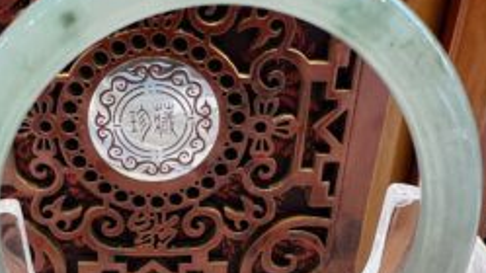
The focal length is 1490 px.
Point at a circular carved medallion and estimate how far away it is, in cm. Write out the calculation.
Location: (153, 119)
Opposite edges: (88, 119), (219, 119)
Apparent size = 219 - 88 = 131 px
Actual size ≈ 2.3 cm
Depth = focal length · actual size / apparent size = 1490 · 2.3 / 131 = 26.2 cm
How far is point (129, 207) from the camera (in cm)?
27.5
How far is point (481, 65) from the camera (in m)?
0.261
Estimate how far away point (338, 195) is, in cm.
27.5
